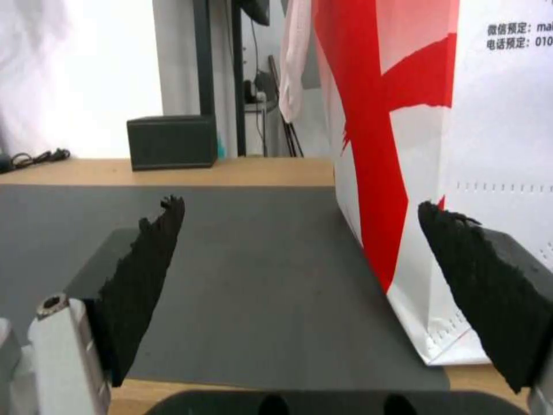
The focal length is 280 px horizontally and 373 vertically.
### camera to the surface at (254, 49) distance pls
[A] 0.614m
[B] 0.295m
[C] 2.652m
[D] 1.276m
[C] 2.652m

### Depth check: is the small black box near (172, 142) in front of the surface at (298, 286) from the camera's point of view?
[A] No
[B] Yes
[A] No

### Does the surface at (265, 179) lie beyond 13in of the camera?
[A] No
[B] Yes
[B] Yes

